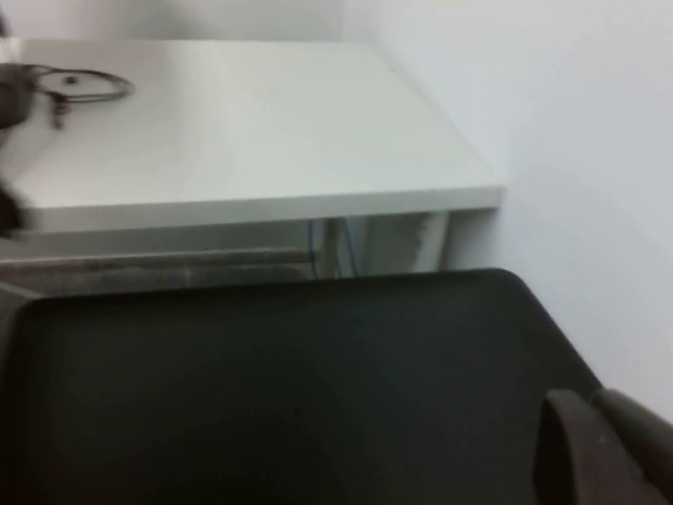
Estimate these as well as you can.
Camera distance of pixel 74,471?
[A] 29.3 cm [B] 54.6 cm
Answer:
[B] 54.6 cm
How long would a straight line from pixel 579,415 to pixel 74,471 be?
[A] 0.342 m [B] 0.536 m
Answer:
[B] 0.536 m
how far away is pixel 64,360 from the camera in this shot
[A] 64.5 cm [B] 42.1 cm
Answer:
[A] 64.5 cm
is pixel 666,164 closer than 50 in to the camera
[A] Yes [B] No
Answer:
[A] Yes
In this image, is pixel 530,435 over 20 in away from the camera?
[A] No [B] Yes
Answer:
[B] Yes
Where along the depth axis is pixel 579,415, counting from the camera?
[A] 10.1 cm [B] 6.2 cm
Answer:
[A] 10.1 cm
